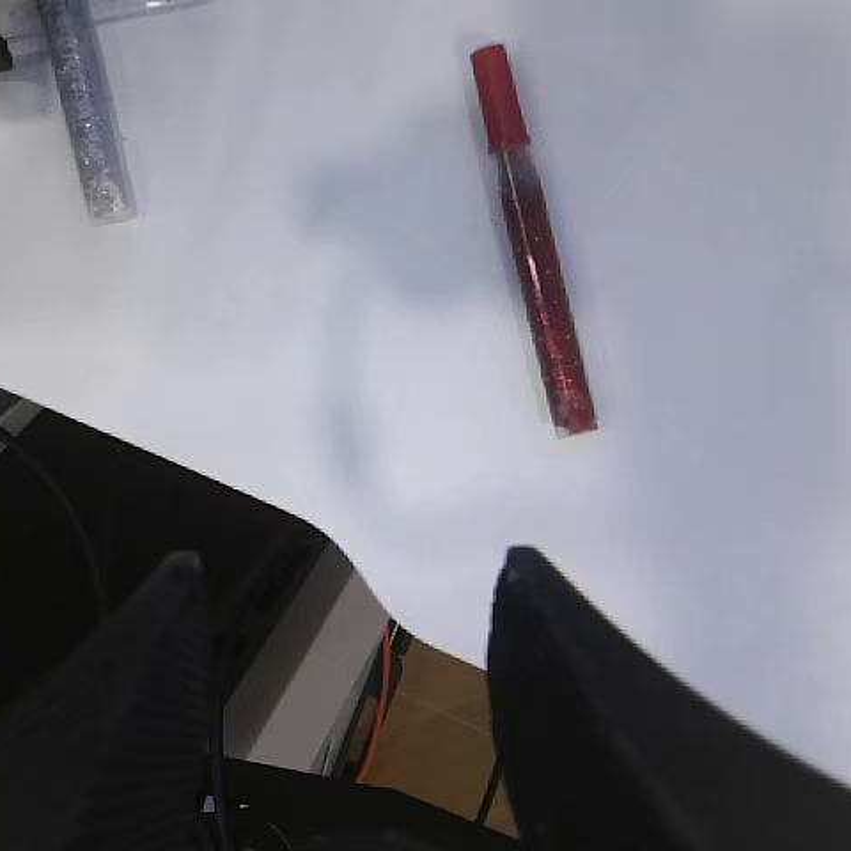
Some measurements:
Do I correct left or right to get aligned with the red glue at column 536, row 266? Answer in a sentence.
Answer:
Relative to the gripper, the red glue at column 536, row 266 is on the right.
gripper pushed 14 cm where it points... still short of the red glue at column 536, row 266? True or false?
Answer:
True
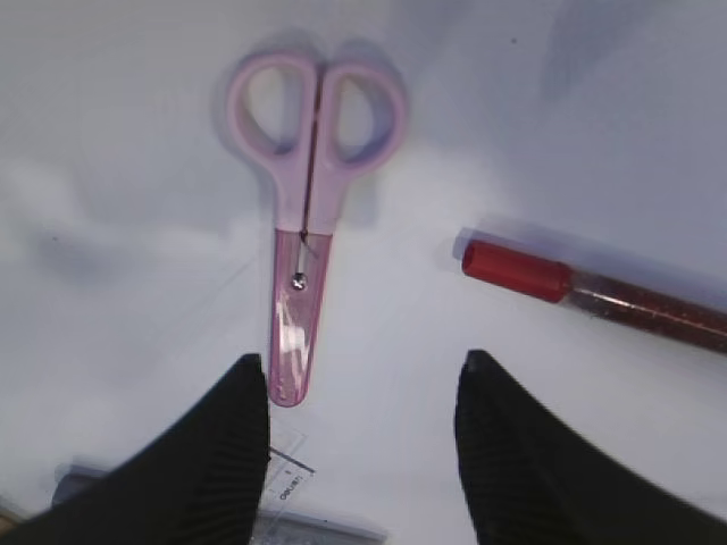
Do I correct left or right to get aligned with the red glue tube at column 591, row 293? Answer in a sentence.
Answer:
Relative to the gripper, the red glue tube at column 591, row 293 is on the right.
gripper pushed 10 cm where it points... still short of the red glue tube at column 591, row 293? True or false?
Answer:
False
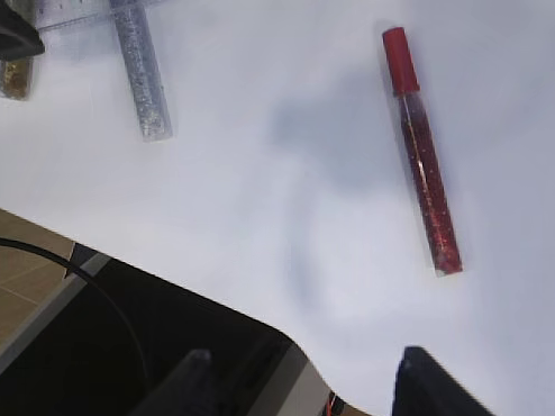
Do I correct left or right to get aligned with the red glue pen at column 422, row 157? Answer in a sentence.
Answer:
Relative to the gripper, the red glue pen at column 422, row 157 is on the right.
gripper pushed 10 cm where it points... still short of the red glue pen at column 422, row 157? True or false?
Answer:
True
